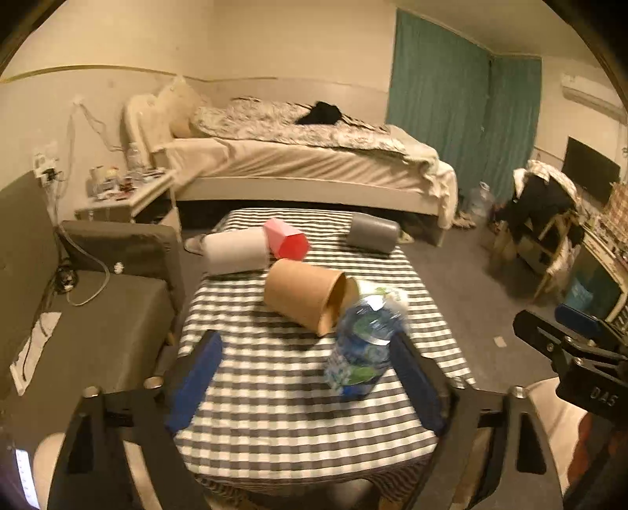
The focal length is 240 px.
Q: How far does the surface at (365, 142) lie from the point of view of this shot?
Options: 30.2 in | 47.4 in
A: 47.4 in
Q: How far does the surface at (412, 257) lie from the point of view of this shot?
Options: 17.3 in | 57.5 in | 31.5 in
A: 57.5 in
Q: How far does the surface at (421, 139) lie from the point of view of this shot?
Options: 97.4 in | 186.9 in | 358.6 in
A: 97.4 in
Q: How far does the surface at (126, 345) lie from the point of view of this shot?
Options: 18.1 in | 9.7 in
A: 18.1 in
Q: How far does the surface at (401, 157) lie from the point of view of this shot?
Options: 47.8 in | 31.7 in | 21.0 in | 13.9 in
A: 47.8 in
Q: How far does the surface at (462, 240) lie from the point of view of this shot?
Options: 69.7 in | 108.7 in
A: 69.7 in
